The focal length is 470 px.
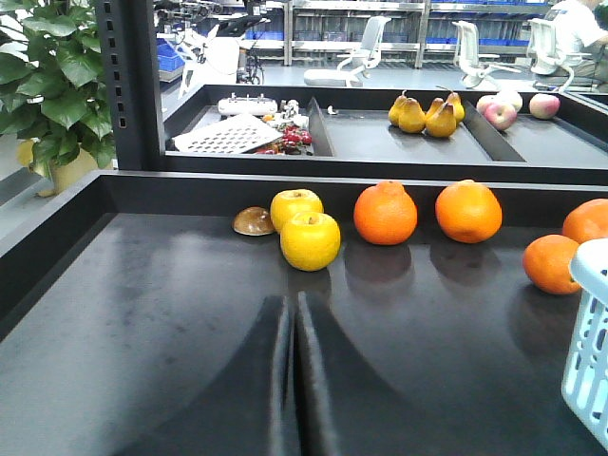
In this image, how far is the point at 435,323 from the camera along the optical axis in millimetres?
555

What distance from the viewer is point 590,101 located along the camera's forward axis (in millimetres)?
1415

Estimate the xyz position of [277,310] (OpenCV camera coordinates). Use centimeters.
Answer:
(-0.4, 2.2, 10.4)

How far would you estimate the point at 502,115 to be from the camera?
132.3 centimetres

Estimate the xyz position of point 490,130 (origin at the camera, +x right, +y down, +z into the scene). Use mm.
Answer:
(508, -207, 1247)

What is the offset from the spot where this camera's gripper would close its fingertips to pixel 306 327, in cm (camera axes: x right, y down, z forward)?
(0.2, -0.5, -2.2)

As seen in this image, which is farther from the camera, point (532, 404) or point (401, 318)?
point (401, 318)

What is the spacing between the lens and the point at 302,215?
0.662 metres

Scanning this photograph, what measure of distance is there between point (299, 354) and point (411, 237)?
2.253ft

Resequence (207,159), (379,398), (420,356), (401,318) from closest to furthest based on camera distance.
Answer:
(379,398)
(420,356)
(401,318)
(207,159)

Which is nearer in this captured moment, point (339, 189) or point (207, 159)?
point (339, 189)

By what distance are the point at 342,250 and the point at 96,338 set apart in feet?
1.183

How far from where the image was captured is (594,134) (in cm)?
133.5

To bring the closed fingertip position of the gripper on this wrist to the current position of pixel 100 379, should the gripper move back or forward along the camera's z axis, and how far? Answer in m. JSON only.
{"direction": "forward", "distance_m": 0.332}

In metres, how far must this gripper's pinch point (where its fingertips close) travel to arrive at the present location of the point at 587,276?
0.348

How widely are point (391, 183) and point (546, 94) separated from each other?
1.080 m

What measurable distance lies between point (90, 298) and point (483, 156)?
94.1cm

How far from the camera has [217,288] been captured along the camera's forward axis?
602 millimetres

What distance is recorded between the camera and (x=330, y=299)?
1.945 feet

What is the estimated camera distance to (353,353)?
0.086 m

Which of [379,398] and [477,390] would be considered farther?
[477,390]

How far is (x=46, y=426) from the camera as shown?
1.322 feet

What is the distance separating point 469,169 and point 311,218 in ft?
1.269

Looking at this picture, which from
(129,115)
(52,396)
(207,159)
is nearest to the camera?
(52,396)

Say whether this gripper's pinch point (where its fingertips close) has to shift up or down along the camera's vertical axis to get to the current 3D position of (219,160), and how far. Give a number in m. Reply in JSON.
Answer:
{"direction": "up", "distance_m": 0.123}

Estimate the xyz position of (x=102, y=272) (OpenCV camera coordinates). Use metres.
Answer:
(-0.259, 0.084, 0.624)

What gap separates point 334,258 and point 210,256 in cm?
17.9
